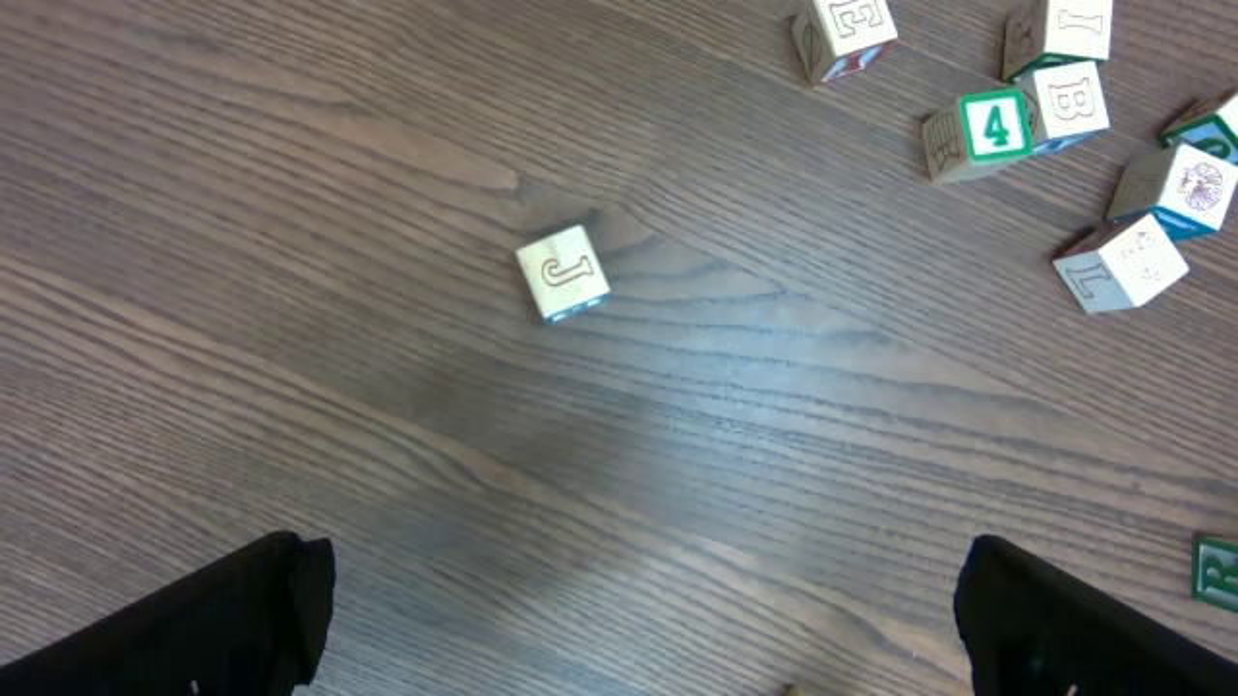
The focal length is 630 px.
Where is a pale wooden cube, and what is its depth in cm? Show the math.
Pixel: (561, 267)
Endpoints: (549, 238), (579, 309)
Size in the image = √((579 − 549)² + (309 − 238)²) = 77 px
Physical size ≈ 3.2 cm
Distance = focal length × physical size / size in the image = 630 × 3.2 / 77 = 26.2 cm
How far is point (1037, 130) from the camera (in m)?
0.27
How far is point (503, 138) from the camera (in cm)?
28.7
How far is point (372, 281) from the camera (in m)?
0.28
